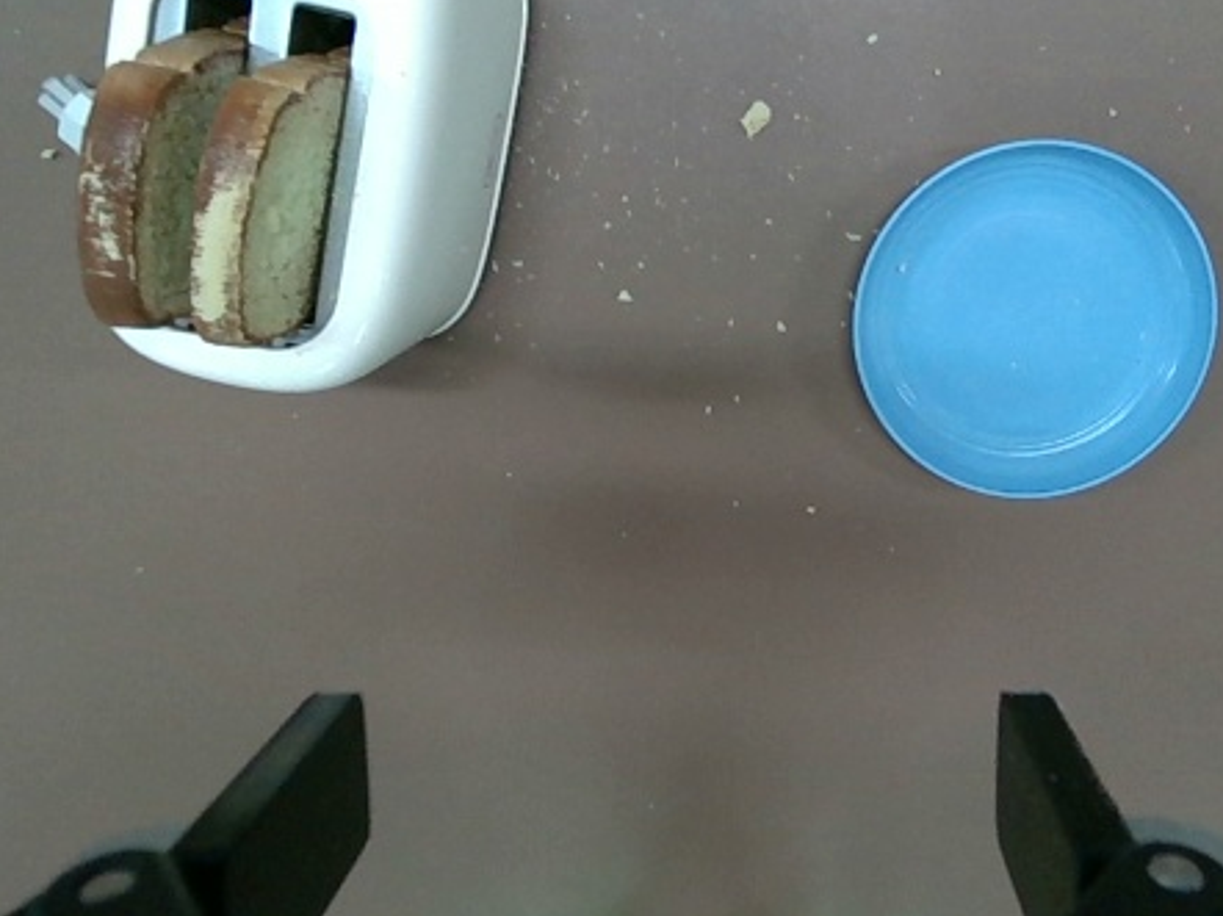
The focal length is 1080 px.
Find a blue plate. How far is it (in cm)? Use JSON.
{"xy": [1036, 300], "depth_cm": 59.8}
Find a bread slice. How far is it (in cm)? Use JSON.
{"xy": [275, 139], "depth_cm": 37.2}
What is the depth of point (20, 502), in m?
0.624
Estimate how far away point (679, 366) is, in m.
0.609
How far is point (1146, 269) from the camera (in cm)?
59.1
